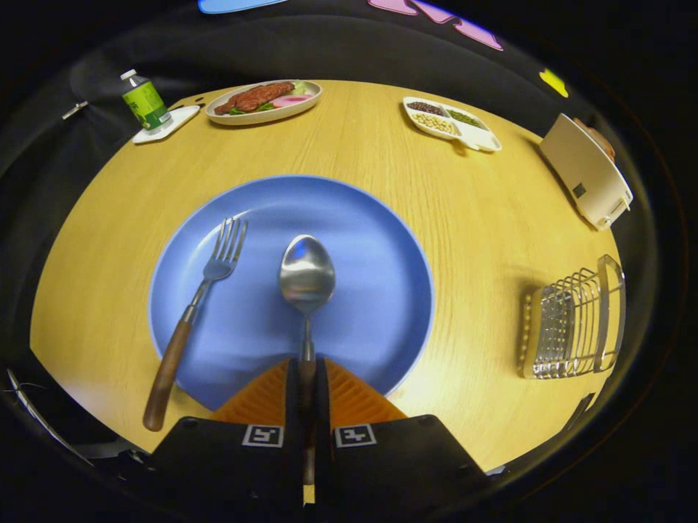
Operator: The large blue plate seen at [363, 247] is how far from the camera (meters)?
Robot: 0.192 meters
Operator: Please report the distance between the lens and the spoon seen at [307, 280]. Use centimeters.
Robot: 16.9 centimeters
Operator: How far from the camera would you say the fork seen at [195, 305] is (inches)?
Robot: 5.9 inches
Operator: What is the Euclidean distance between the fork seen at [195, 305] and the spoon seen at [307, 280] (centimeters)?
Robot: 8.9 centimeters
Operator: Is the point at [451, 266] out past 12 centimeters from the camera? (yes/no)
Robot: Yes
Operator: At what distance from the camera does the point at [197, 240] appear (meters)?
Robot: 0.173 meters
